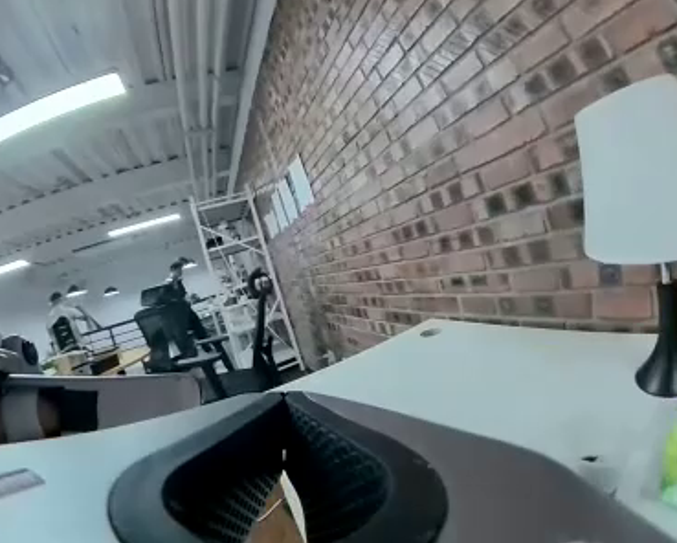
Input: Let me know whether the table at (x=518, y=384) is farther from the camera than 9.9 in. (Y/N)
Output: Y
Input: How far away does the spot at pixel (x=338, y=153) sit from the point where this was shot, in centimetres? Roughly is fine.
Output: 111 cm
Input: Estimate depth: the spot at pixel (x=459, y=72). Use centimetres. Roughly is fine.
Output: 54 cm
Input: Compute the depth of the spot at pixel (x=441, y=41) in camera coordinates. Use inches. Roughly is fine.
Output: 21 in
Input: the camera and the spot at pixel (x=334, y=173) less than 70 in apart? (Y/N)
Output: Y
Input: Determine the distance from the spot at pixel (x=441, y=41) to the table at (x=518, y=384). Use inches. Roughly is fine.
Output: 29 in
